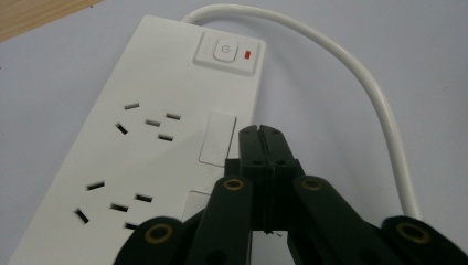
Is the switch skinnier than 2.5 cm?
Yes

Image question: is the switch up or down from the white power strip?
Up

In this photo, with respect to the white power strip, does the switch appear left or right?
Right

